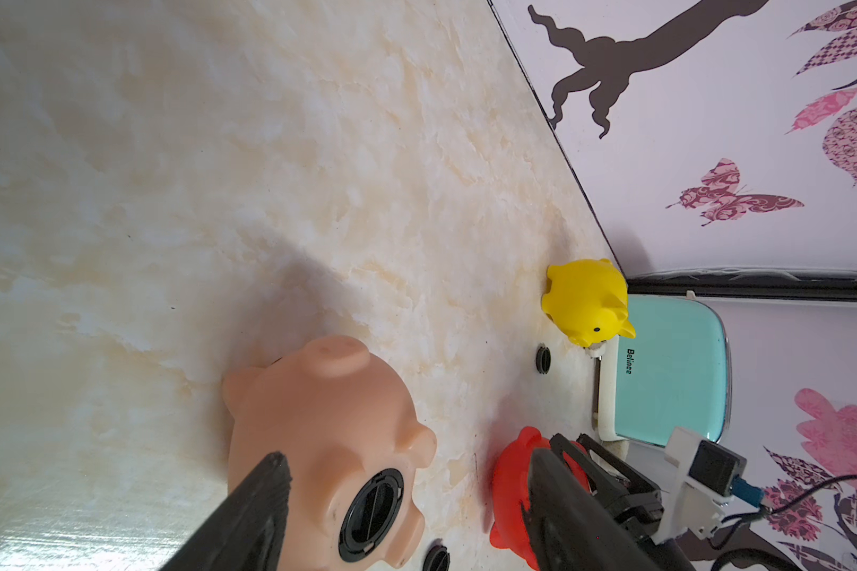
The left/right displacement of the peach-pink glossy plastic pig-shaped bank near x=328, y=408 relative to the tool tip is 4 cm to the left.
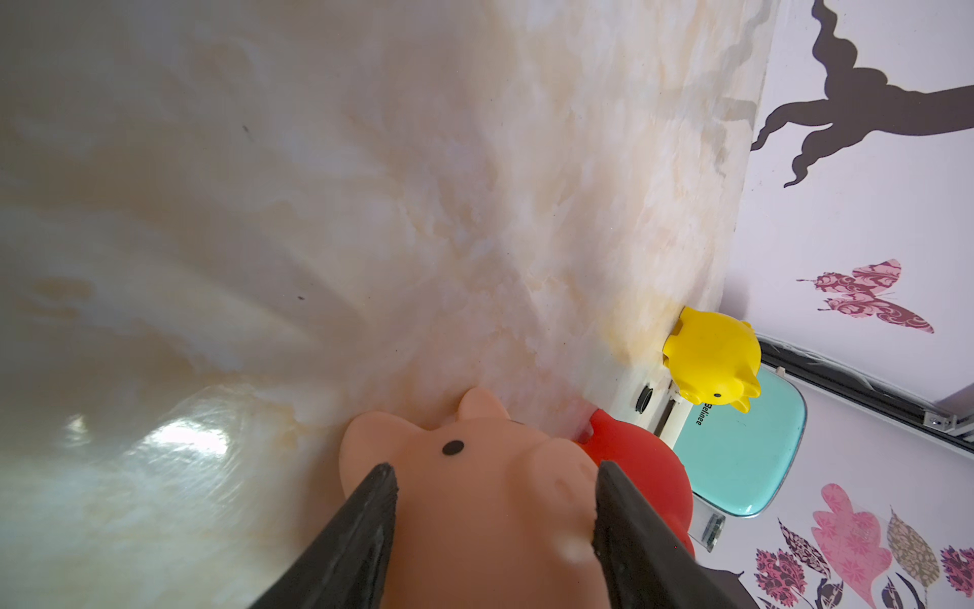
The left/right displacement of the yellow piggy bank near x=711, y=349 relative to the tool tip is 28 cm to the right.
